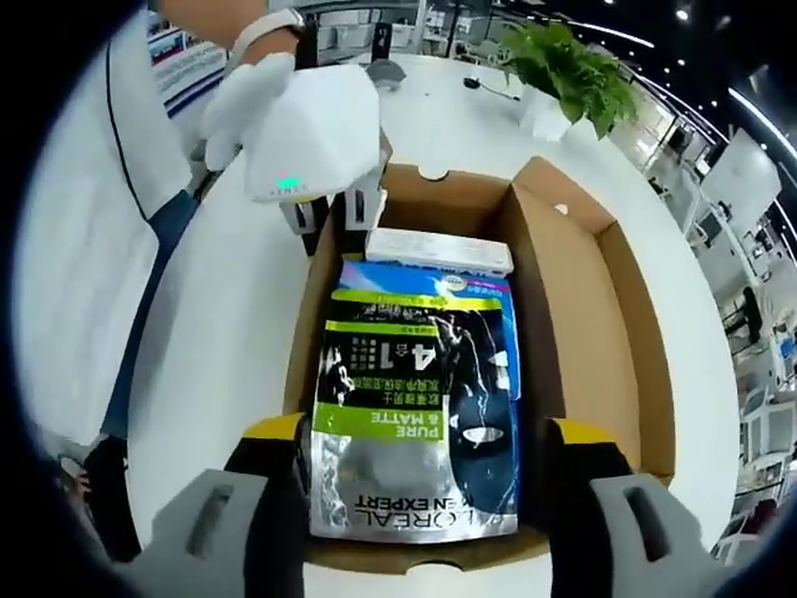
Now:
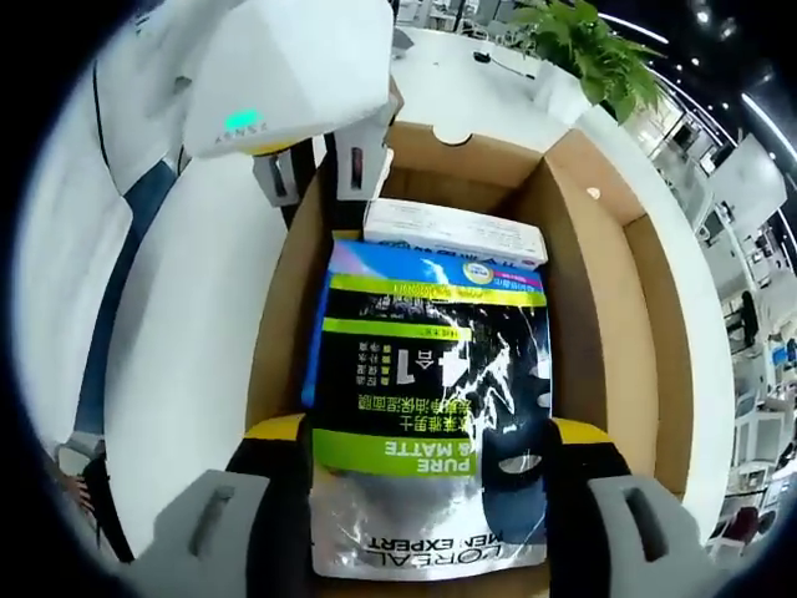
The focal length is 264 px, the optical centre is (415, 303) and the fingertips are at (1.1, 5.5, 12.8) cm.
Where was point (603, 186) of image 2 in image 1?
[570, 201]
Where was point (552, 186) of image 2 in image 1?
[517, 207]
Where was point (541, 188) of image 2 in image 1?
[510, 209]
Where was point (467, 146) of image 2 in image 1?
[446, 181]
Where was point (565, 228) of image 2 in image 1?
[527, 242]
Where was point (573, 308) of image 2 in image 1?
[535, 308]
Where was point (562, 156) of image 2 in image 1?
[528, 180]
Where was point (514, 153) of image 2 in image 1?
[486, 182]
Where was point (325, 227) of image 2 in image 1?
[337, 251]
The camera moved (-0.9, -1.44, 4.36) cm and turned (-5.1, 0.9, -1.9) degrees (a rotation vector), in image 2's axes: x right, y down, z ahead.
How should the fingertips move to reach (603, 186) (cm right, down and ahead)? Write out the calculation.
Same point in image 1: (570, 201)
Lens distortion: too large to triangulate
Depth ~ 18.1 cm
Right of the camera ~ 17.6 cm
Down from the camera ~ -11.0 cm
From the fingertips = (right, down, depth) - fingertips = (17.6, -11.0, 18.1) - (1.1, 5.5, 12.8) = (16.5, -16.5, 5.3) cm
If I closed now, would that point be between the fingertips? no
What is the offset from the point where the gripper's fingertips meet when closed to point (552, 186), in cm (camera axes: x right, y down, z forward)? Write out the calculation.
Same point in image 1: (517, 207)
Lens distortion: too large to triangulate
Depth ~ 15.6 cm
Right of the camera ~ 9.8 cm
Down from the camera ~ -8.4 cm
From the fingertips = (right, down, depth) - fingertips = (9.8, -8.4, 15.6) - (1.1, 5.5, 12.8) = (8.7, -13.9, 2.8) cm
If I closed now, would that point be between the fingertips? no
